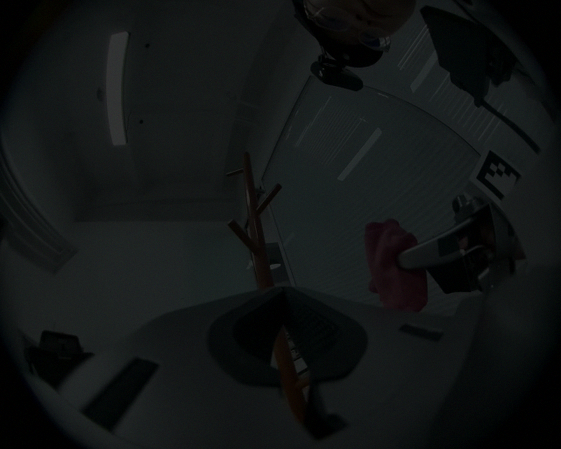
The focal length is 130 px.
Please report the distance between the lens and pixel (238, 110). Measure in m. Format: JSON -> {"result_m": 1.39}
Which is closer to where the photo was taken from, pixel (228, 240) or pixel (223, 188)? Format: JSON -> {"result": "pixel (228, 240)"}
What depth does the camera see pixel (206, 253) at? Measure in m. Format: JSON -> {"result_m": 1.37}
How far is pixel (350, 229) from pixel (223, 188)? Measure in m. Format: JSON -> {"result_m": 2.33}
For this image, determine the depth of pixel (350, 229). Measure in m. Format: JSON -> {"result_m": 0.51}
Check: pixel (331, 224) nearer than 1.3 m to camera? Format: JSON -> {"result": true}
